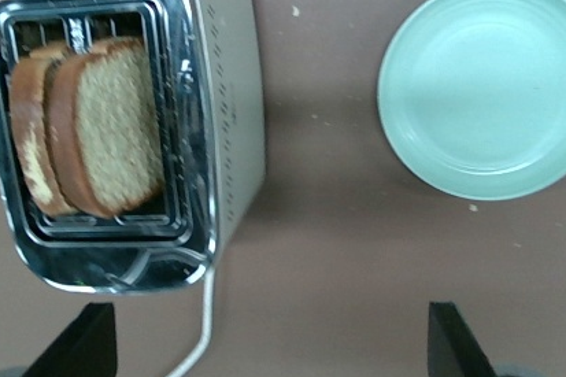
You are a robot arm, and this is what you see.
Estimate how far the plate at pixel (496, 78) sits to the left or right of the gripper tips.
7.1 inches right
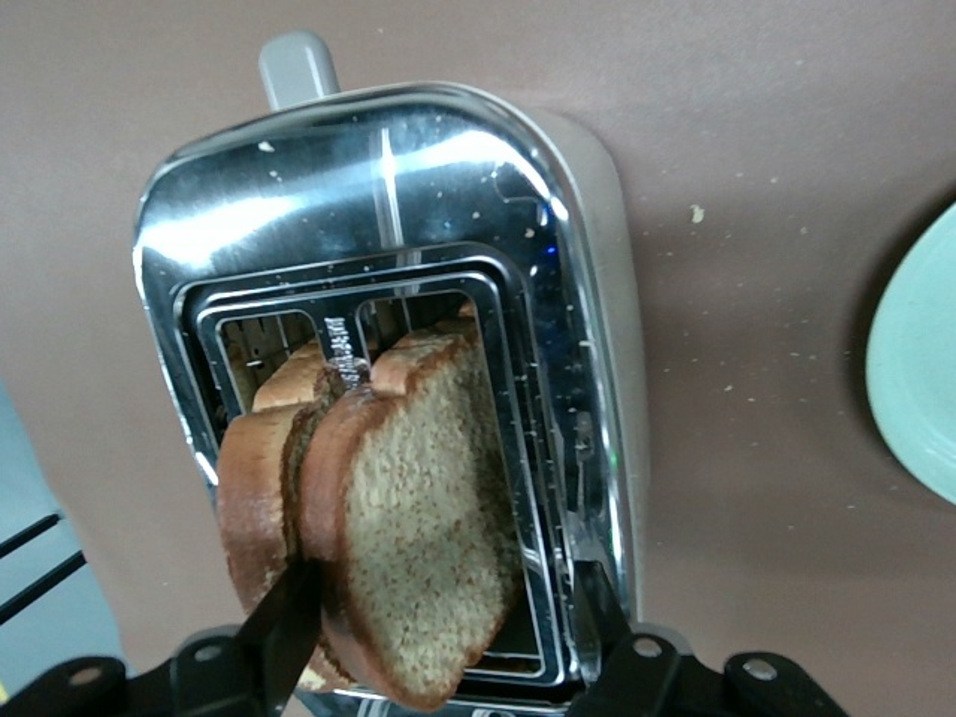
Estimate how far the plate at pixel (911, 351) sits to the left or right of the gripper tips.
8.9 inches right
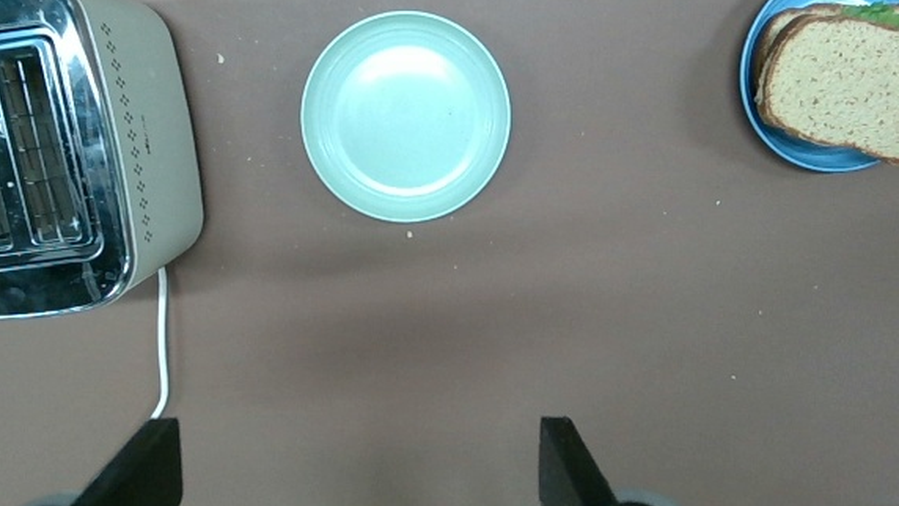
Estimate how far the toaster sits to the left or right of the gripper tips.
9.7 inches left
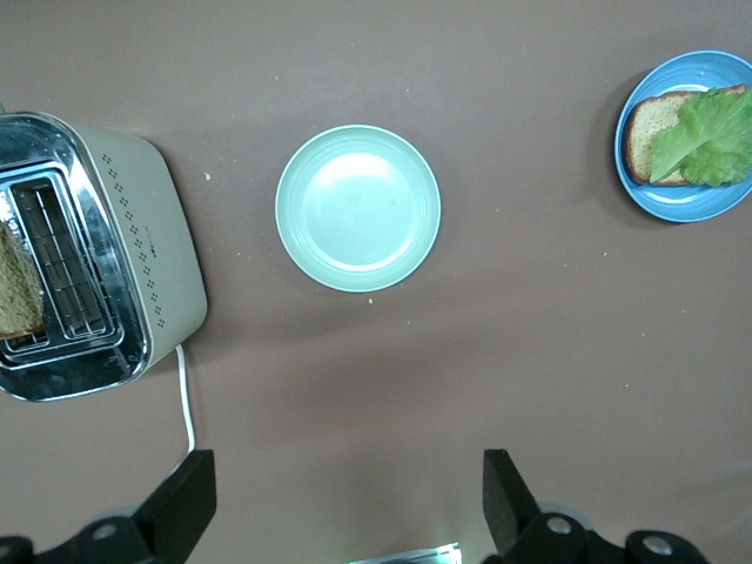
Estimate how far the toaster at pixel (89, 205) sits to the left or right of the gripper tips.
9.3 inches left
